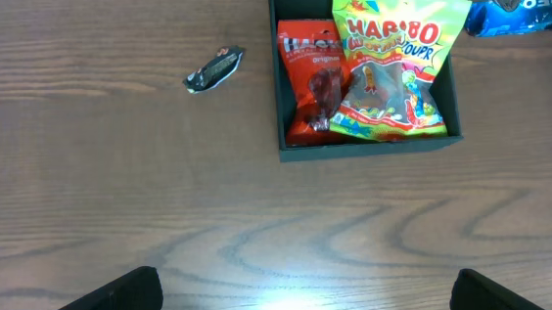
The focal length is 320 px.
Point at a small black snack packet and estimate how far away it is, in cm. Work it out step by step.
Location: (213, 73)
Endpoints: (190, 92), (241, 48)
Apparent span = sqrt((241 - 190)**2 + (92 - 48)**2) = 67 px
True span ~ 8.5 cm
Distance = focal length * true span / apparent span = 320 * 8.5 / 67 = 40.6 cm
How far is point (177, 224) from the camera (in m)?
0.390
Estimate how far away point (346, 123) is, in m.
0.345
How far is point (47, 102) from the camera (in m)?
0.397
